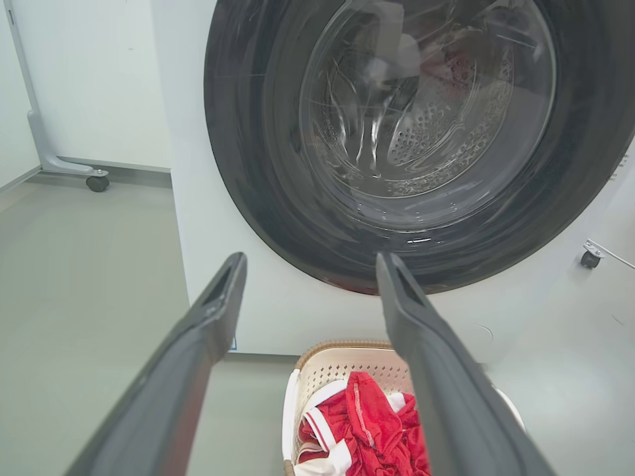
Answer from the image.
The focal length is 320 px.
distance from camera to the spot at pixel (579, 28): 32.4 centimeters
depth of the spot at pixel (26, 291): 65.4 centimeters
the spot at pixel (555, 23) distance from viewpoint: 32.7 centimeters
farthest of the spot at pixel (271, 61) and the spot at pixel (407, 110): the spot at pixel (407, 110)
